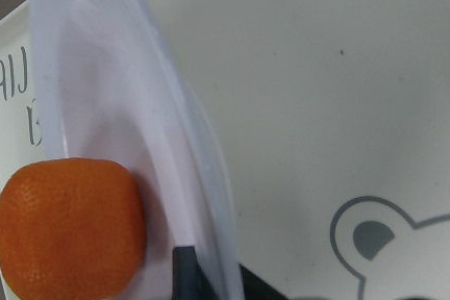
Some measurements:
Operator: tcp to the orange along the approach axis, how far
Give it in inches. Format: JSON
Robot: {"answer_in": 1.2}
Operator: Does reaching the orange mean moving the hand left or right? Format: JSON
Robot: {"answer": "left"}
